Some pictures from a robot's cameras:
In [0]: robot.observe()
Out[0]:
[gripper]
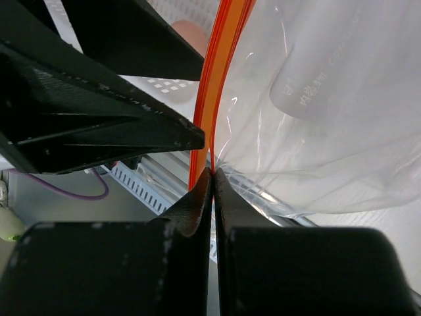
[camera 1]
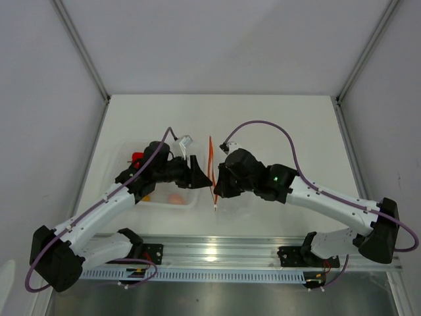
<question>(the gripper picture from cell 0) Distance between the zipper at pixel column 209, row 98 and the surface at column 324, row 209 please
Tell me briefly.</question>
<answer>That's roughly 250 millimeters.</answer>
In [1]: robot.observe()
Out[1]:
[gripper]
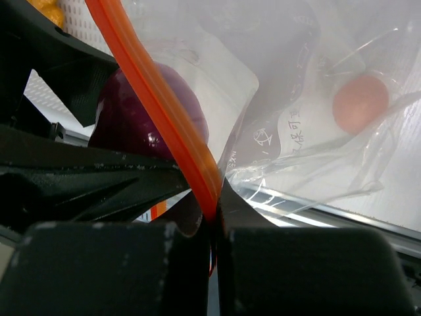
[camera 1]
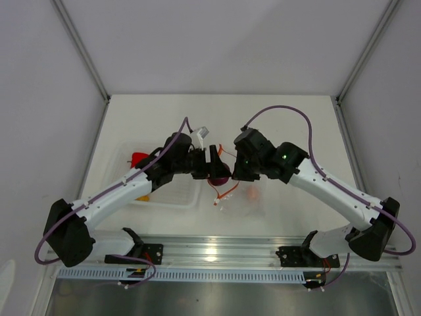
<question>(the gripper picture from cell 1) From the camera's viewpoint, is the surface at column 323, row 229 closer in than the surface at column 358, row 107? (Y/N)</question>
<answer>Y</answer>
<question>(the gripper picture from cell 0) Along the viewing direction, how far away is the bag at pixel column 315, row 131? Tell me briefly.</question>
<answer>Estimated at 295 millimeters.</answer>
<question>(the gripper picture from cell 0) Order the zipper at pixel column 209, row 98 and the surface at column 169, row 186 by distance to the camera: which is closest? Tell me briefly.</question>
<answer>The zipper at pixel column 209, row 98, it seems.</answer>
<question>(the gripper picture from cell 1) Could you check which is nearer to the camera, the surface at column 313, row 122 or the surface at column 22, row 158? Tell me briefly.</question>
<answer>Looks like the surface at column 22, row 158.</answer>
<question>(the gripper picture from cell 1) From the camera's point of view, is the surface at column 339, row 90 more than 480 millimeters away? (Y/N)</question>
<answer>N</answer>
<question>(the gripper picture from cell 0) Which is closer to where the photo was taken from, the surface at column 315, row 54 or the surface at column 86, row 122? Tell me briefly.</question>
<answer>The surface at column 86, row 122 sits closer.</answer>
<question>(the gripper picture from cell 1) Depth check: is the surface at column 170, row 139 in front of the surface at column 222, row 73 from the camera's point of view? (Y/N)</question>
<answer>Y</answer>
